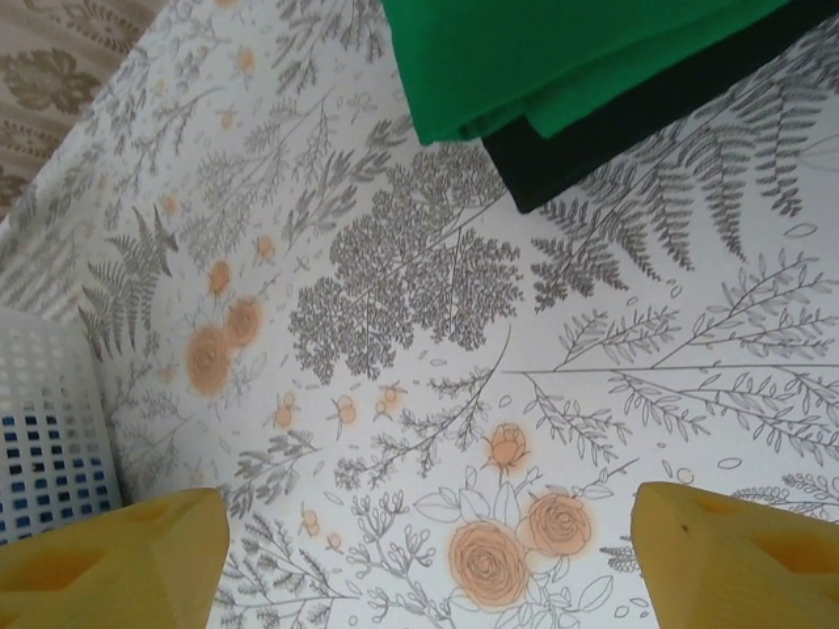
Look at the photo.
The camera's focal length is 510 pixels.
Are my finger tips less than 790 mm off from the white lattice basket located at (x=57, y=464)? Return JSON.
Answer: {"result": true}
